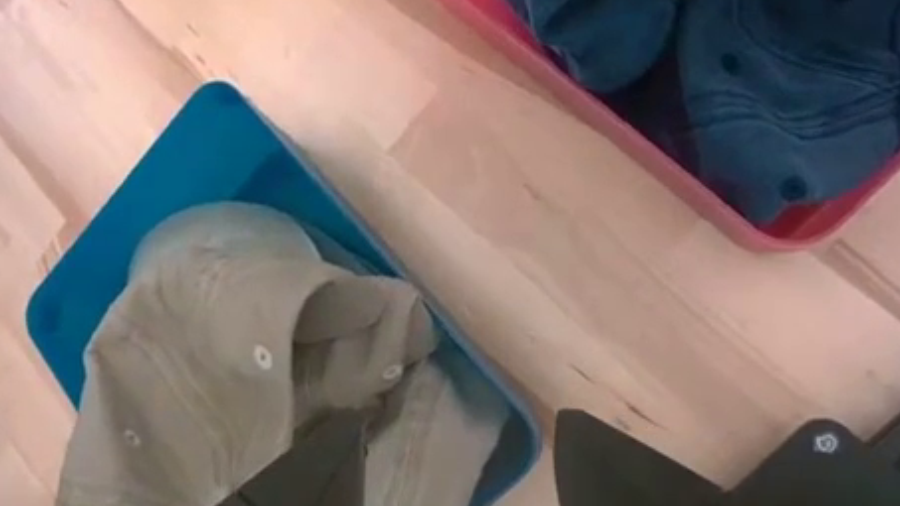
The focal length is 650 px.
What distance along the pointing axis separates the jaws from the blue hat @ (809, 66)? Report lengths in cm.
18.8 cm.

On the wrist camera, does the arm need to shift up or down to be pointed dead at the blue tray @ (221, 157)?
Up.

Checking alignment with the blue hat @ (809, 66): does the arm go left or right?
Right.

